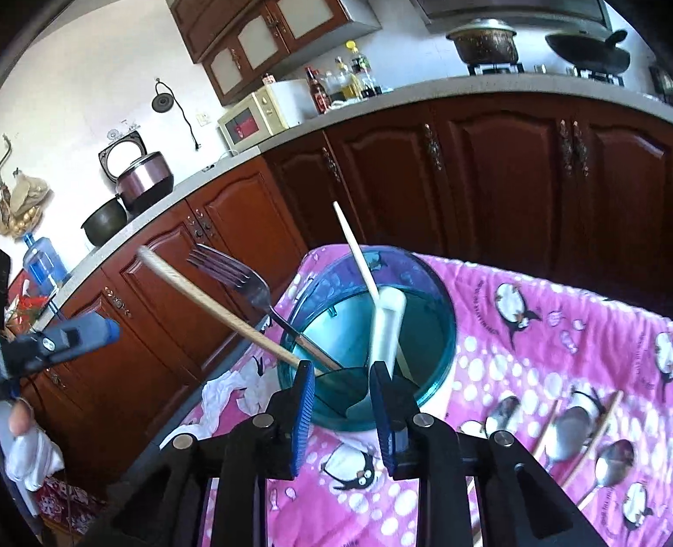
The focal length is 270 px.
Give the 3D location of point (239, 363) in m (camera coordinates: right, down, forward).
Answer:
(-0.145, 0.131, 0.365)

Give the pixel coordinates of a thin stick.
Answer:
[354, 245]

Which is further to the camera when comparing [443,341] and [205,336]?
[205,336]

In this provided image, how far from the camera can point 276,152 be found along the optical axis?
3.535 feet

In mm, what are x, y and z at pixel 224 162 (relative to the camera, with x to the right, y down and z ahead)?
(-470, -481, 1003)

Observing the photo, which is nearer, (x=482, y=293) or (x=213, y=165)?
(x=482, y=293)

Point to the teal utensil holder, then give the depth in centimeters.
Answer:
[429, 341], 16.8 centimeters

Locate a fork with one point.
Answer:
(244, 280)

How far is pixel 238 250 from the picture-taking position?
3.670 ft

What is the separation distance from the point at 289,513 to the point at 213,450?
7.38 inches

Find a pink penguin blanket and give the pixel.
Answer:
(551, 323)

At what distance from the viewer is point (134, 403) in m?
0.795

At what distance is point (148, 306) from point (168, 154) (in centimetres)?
95.2

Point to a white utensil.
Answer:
[388,328]

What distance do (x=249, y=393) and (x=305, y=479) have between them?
4.92 inches

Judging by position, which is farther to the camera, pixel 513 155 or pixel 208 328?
pixel 208 328

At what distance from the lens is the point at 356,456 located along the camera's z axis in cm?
20.1

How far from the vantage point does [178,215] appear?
0.895 meters

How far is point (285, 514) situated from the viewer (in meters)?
0.163

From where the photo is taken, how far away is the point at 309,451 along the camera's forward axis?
21.6 centimetres

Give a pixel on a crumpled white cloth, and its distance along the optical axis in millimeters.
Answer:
(215, 396), 284 millimeters

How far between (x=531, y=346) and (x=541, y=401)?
0.054 m

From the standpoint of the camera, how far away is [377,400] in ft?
0.304
